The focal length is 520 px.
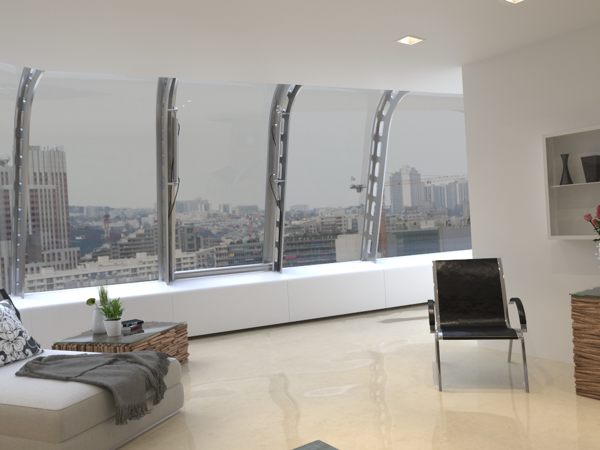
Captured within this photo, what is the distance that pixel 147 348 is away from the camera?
4.81 meters

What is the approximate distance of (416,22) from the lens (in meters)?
4.06

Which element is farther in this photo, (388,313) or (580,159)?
(388,313)

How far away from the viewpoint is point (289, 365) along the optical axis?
5.08m

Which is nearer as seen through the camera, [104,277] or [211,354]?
[211,354]

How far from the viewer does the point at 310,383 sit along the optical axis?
14.7 ft

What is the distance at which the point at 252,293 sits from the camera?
6800mm

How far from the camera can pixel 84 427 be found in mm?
3110

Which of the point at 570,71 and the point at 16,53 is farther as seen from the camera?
the point at 570,71

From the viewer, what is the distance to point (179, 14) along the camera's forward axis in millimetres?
3644

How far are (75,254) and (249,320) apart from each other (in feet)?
7.53

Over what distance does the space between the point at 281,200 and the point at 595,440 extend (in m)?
4.67

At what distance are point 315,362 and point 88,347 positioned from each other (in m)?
2.13

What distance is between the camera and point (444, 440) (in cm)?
321

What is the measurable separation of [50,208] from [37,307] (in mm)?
1137

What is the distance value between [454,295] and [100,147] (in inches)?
169

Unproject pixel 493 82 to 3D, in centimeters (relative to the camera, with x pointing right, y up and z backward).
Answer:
(189, 139, -509)

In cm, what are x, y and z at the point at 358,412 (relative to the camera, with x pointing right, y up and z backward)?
(42, -136, -376)

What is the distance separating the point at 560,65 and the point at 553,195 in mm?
1147

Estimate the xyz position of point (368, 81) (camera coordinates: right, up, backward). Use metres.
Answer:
(0.75, 1.58, -5.73)

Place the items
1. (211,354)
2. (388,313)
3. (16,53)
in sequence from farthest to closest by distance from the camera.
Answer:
(388,313)
(211,354)
(16,53)

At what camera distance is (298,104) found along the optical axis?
6882mm

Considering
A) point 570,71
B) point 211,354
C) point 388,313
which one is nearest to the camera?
point 570,71
